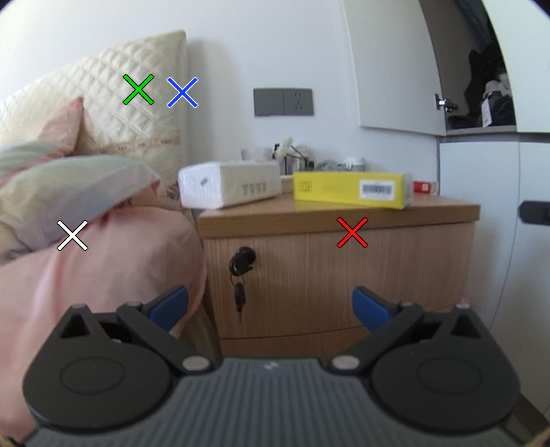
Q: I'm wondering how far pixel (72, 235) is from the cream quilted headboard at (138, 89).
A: About 445 millimeters.
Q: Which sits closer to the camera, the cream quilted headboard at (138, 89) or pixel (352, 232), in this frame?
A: Pixel (352, 232).
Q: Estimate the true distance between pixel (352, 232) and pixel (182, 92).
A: About 547 millimeters.
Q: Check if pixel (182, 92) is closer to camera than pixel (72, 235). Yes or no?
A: No.
